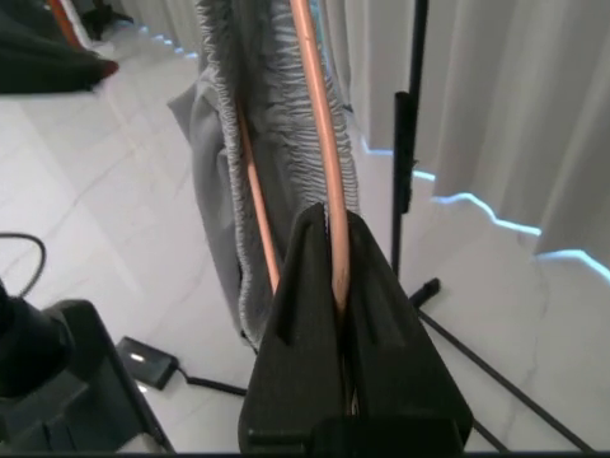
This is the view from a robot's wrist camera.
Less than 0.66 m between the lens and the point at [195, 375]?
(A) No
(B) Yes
A
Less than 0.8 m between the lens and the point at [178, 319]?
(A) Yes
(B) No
B
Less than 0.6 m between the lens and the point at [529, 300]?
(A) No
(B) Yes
A
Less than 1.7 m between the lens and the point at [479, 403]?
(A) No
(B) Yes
B
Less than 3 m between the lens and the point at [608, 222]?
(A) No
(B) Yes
B
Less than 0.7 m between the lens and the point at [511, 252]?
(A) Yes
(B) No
B
